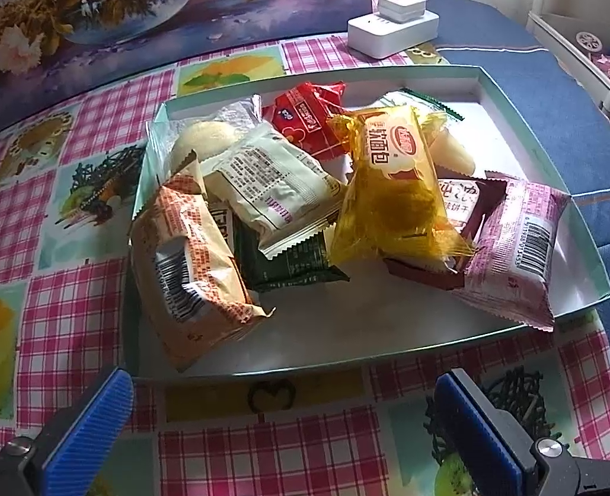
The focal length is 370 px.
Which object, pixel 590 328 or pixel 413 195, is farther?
pixel 590 328

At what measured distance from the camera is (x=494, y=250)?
17.9 centimetres

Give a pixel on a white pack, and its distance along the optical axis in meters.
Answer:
(274, 183), 0.195 meters

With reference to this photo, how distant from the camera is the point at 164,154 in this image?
0.265 meters

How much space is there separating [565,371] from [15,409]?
1.217ft

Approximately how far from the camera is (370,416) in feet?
0.574

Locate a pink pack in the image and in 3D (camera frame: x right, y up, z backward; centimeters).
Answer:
[517,254], at (11.4, -0.2, -17.1)

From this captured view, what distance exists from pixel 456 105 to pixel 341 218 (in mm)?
201

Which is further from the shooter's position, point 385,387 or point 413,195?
point 385,387

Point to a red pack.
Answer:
(310, 117)

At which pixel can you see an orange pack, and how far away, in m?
(185, 277), 0.151 m

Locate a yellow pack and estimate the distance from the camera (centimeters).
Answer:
(393, 194), 16.1 centimeters

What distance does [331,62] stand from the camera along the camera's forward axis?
339mm

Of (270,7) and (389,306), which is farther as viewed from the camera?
(270,7)

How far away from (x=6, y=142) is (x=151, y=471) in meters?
0.443

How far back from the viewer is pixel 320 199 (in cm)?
19.3

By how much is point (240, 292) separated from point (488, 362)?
14.4 cm

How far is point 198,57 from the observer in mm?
371

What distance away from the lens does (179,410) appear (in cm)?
18.2

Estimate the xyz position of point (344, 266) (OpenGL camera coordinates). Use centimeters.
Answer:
(2.4, -1.1, -21.8)

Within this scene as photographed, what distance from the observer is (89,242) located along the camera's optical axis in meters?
0.247

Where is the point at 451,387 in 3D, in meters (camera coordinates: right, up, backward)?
(0.043, -0.040, -0.095)

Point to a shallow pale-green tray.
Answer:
(390,349)
